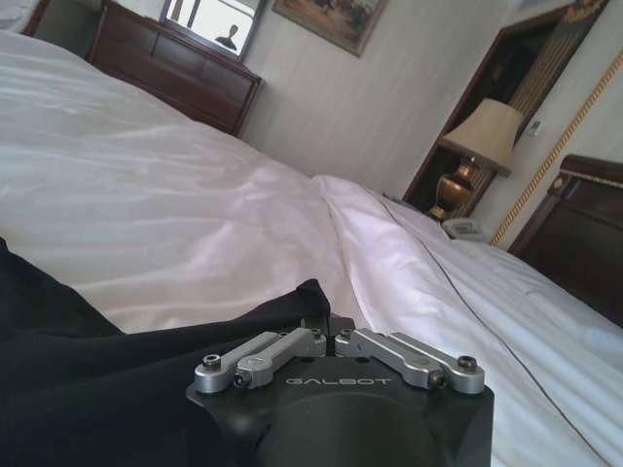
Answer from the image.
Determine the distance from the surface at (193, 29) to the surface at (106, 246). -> About 3088 millimeters apart.
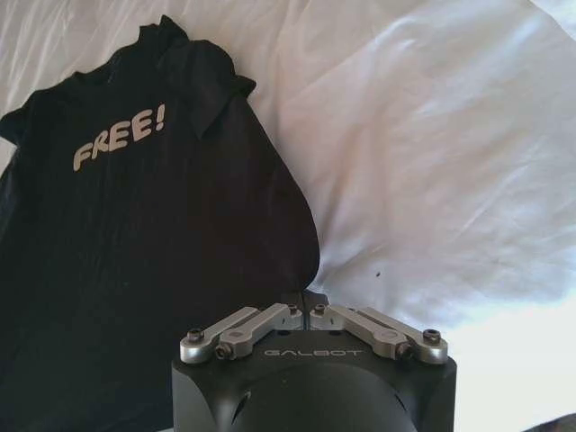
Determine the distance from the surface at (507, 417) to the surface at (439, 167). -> About 179 millimeters apart.
